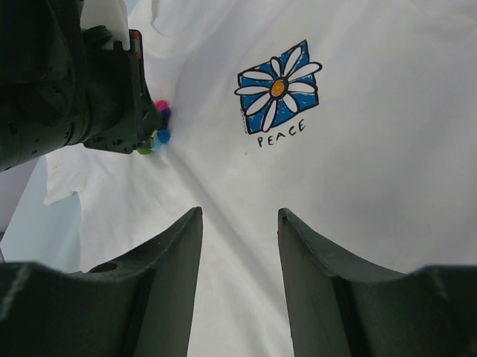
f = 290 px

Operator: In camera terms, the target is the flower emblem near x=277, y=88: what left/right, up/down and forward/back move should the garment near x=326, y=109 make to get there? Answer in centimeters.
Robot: Left by 3.6 cm, up by 2.7 cm, forward by 3.3 cm
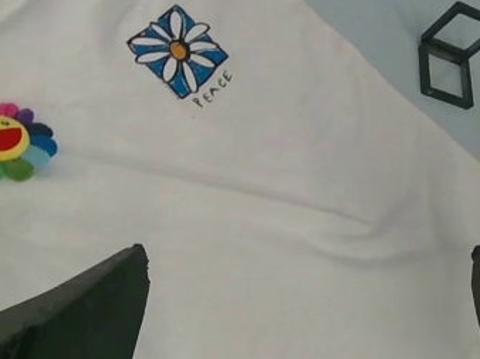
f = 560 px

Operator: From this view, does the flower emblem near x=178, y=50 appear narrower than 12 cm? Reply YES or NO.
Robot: YES
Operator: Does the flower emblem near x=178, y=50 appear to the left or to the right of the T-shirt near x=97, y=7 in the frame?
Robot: Right
